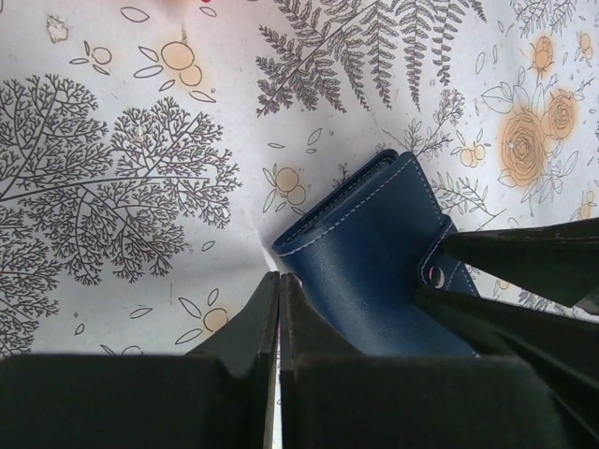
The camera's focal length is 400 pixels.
the spot at (279, 173) observed depth - 15.9 centimetres
which farther the spot at (429, 346) vs the spot at (51, 71) - the spot at (429, 346)
distance camera to the spot at (100, 178) - 12.9 centimetres
camera range to the spot at (595, 241) - 12.8 centimetres
lens-to-spot at (17, 132) distance - 11.7 centimetres
camera-to-spot at (447, 247) distance - 17.6 centimetres
